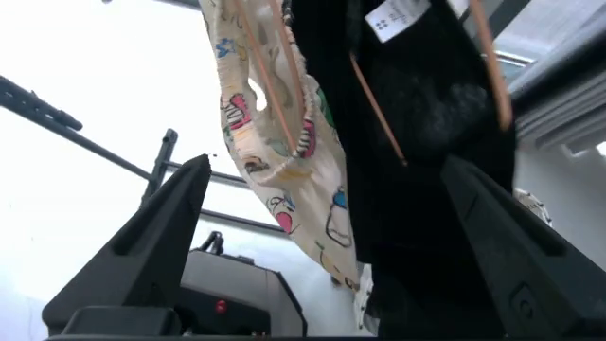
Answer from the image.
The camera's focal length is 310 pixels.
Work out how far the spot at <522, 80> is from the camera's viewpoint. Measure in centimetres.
111.4 centimeters
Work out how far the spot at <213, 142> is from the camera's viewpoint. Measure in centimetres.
116.6 centimeters
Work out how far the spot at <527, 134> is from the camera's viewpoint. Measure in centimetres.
128.1 centimeters
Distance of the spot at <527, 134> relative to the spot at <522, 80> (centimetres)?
28.4 centimeters
